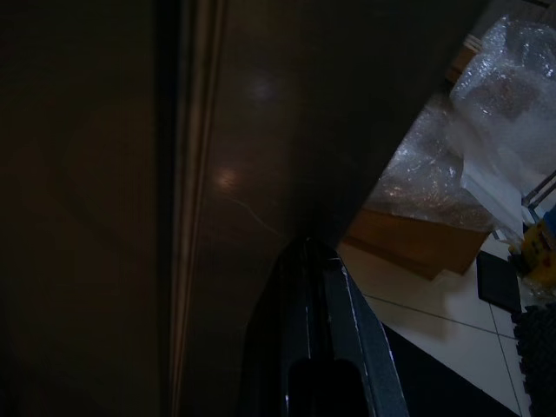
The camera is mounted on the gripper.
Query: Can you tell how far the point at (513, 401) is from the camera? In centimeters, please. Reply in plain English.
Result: Looks like 88.1 centimetres.
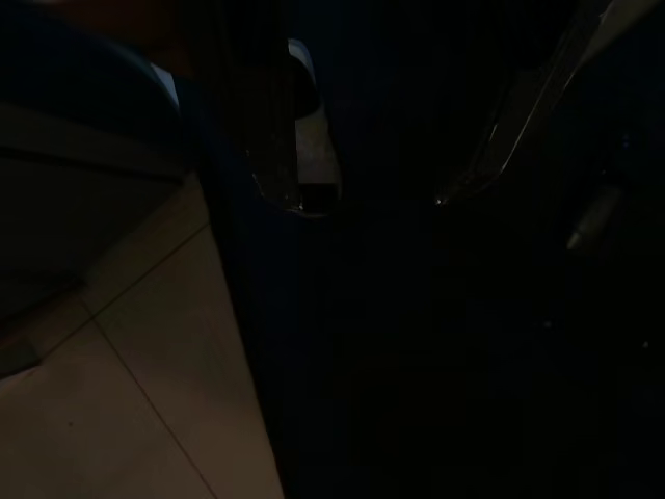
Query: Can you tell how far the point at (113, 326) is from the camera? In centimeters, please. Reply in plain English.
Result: Looks like 88.8 centimetres.
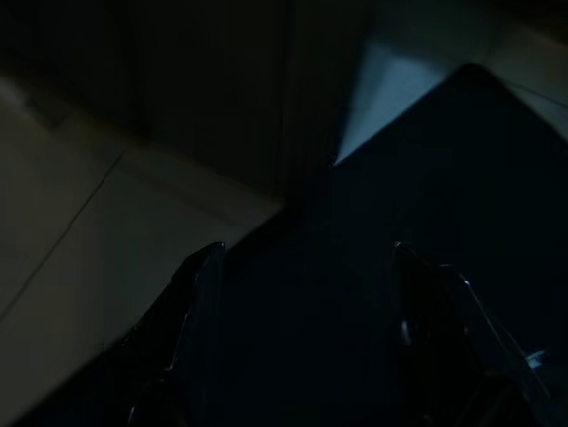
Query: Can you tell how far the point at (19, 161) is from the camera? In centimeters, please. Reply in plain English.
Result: Looks like 81.3 centimetres.
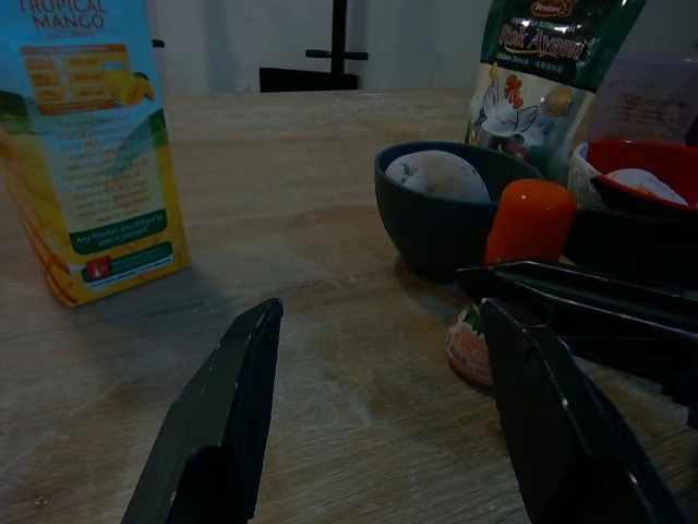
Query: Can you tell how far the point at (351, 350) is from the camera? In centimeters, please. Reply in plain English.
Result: Looks like 22.2 centimetres.
